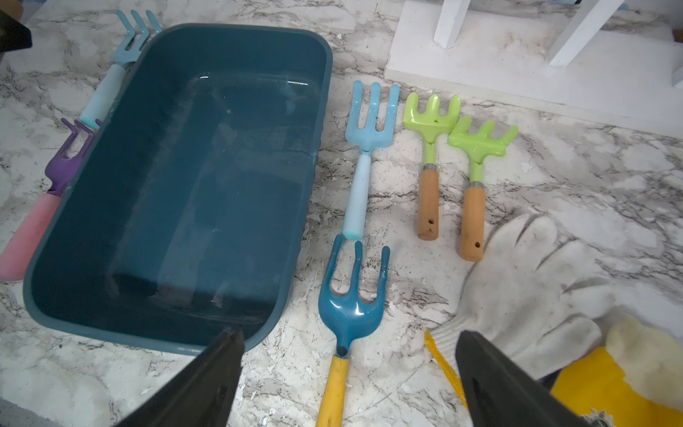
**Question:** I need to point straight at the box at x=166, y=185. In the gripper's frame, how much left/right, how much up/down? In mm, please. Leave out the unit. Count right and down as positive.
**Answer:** (-233, 23)

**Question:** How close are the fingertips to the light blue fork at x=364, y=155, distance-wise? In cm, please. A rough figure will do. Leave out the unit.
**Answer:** 24

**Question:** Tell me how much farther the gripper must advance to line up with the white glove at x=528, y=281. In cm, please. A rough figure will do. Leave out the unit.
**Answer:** 14

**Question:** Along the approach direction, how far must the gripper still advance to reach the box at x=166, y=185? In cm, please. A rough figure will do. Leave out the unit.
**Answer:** 23

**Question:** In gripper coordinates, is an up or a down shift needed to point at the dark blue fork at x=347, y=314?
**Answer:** down

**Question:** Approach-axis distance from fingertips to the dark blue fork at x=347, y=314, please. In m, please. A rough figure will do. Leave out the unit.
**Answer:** 0.12

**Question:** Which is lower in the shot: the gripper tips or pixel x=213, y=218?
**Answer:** the gripper tips

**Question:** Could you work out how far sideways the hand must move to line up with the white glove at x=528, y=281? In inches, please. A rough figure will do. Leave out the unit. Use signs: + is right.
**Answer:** 8

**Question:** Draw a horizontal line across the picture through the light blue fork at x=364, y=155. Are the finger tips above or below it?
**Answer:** below

